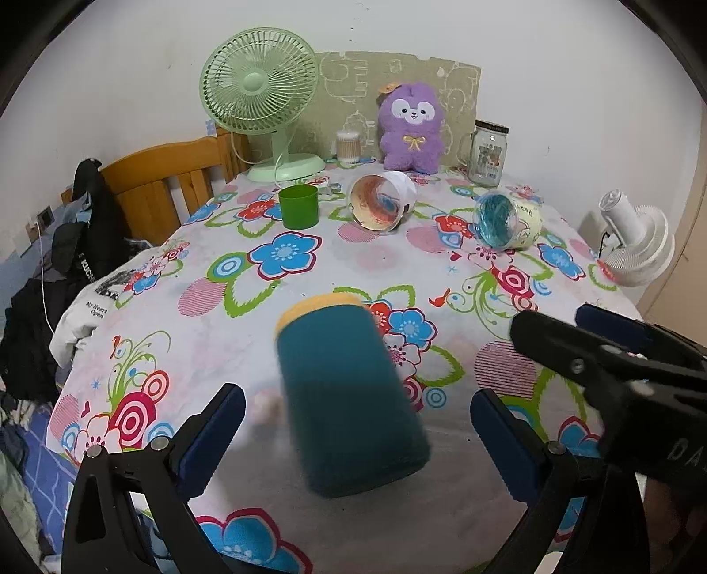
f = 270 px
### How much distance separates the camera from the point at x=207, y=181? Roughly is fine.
Approximately 62 centimeters.

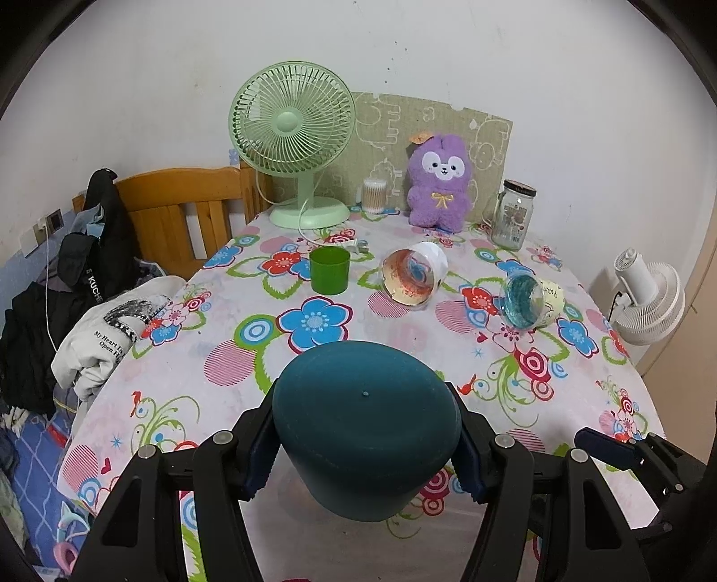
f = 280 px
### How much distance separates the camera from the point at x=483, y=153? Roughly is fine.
Approximately 52 centimeters.

